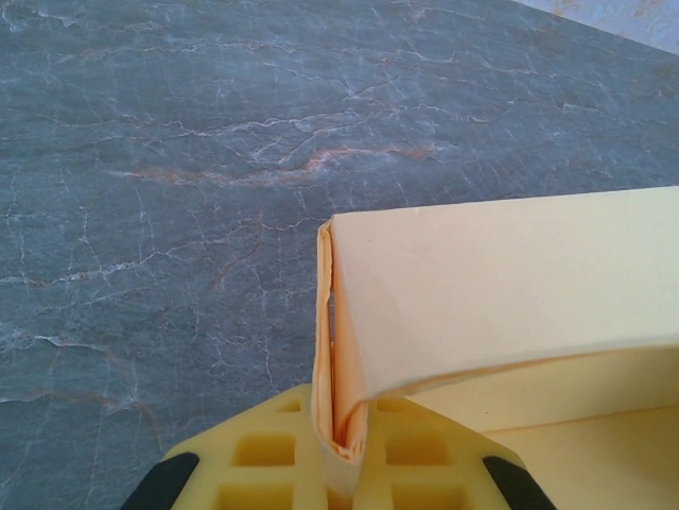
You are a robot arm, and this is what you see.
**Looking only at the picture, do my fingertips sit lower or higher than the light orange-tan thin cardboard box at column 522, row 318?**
The fingertips are lower in the picture.

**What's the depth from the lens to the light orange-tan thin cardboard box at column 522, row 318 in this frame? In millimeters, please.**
The estimated depth of the light orange-tan thin cardboard box from the camera is 74 millimeters.

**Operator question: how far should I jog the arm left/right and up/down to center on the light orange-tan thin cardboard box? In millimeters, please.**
To point right at the light orange-tan thin cardboard box, I need to shift 32 millimeters right and 30 millimeters up.

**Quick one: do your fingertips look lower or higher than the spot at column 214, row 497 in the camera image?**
The fingertips are higher in the camera image.

